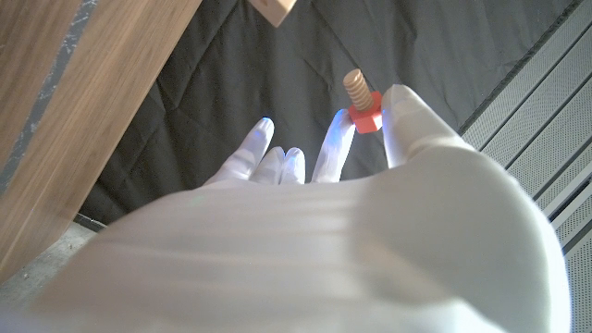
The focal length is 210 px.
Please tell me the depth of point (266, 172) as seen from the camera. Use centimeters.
14.3 centimetres
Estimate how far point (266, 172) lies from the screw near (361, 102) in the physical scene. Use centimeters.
7.4 centimetres
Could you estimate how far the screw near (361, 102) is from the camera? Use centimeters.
12.5 centimetres
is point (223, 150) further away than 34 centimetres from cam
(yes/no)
yes
